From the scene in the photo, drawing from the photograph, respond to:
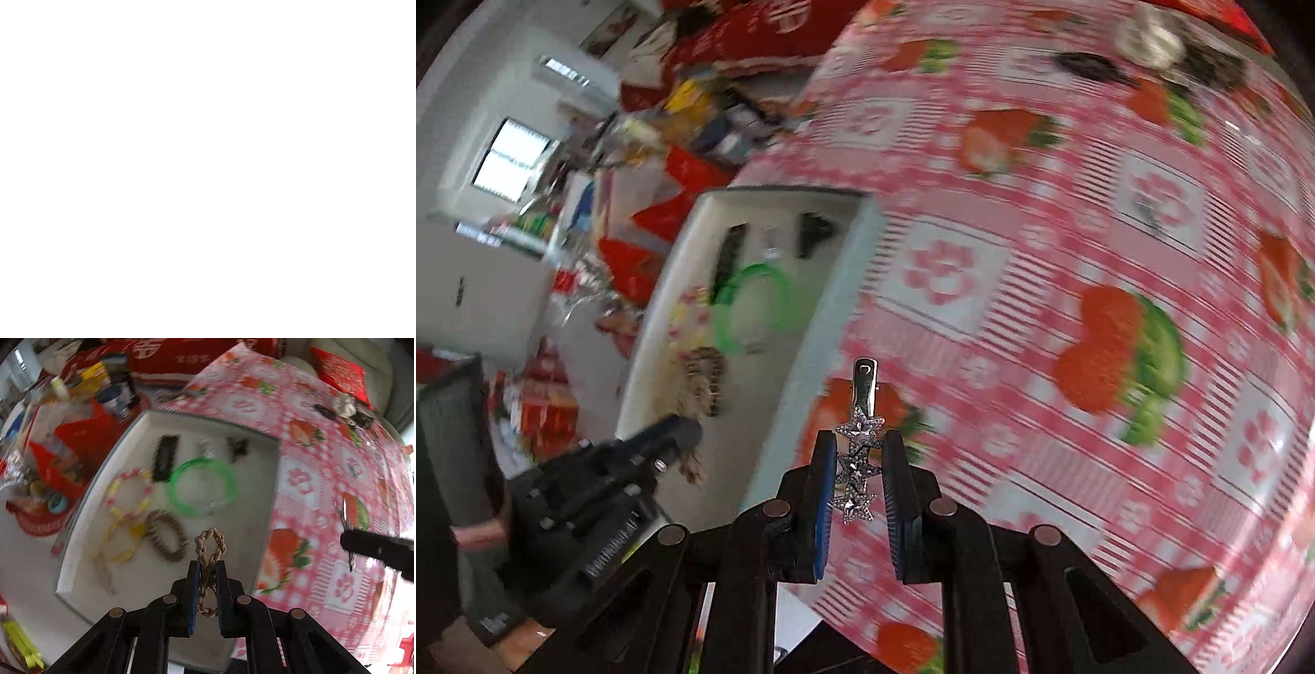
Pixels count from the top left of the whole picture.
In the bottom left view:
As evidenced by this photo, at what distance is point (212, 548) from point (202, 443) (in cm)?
14.6

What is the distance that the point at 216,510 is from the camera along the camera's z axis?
0.202 metres

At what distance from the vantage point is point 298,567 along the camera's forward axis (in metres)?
0.185

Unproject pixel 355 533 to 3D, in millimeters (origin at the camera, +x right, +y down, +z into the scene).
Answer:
(122, 19, 103)

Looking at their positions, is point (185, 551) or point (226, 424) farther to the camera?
point (226, 424)

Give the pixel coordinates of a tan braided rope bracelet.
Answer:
(209,551)

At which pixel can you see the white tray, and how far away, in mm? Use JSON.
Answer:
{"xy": [273, 487], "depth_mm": 187}

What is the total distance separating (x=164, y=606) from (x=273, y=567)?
15.4 centimetres

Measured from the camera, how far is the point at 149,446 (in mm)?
238

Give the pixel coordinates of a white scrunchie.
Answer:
(345,406)

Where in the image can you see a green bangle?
(203, 487)

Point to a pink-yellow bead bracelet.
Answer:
[129, 495]

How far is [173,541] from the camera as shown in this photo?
0.605 ft

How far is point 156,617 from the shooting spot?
6.1cm

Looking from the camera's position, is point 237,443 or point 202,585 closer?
point 202,585

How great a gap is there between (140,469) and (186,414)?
102 millimetres

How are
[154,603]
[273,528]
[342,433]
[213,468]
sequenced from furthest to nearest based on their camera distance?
[342,433]
[213,468]
[273,528]
[154,603]

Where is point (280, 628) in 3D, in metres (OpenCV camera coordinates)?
(0.033, 0.054, 0.058)

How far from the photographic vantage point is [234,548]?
186mm

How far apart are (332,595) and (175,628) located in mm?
227

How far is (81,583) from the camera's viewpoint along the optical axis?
0.161 metres

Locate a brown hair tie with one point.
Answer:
(165,535)

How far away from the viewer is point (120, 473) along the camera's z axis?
21.9 cm
